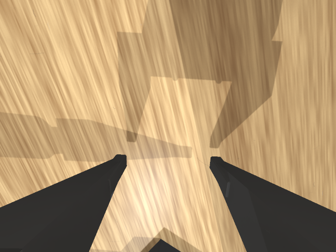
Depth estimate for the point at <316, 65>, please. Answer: around 10.4 centimeters
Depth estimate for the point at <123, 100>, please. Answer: around 11.5 centimeters
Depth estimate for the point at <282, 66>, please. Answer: around 10.5 centimeters
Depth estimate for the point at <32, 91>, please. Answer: around 11.6 centimeters
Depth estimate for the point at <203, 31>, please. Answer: around 10.2 centimeters
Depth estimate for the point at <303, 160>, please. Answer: around 12.0 centimeters
